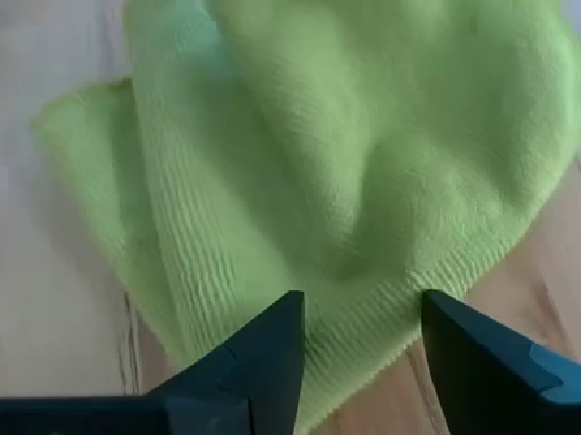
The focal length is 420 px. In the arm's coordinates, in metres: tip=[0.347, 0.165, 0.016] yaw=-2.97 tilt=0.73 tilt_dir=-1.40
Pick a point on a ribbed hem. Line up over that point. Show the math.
Ribbed hem: at (357, 334)
Spot straight below the gripper: (364, 311)
Offset right in the image ≈ -0.002 m
Offset up in the image ≈ -0.006 m
Image right, in the arm's axes = (cos(yaw), sin(yaw)) = (cos(-2.97), sin(-2.97)) = (-0.985, -0.171)
Image up, in the arm's axes = (-sin(yaw), cos(yaw)) = (0.171, -0.985)
Move = offset right * image right + offset up * image up = -0.002 * (-0.985, -0.171) + (-0.006) * (0.171, -0.985) = (0.001, 0.006) m
Goal = tip + move = (0.347, 0.165) + (0.001, 0.006) = (0.348, 0.171) m
Length of the move = sqrt(0.001^2 + 0.006^2) = 0.006 m
Lined up already (within 0.02 m)? 0.006 < 0.02, so yes
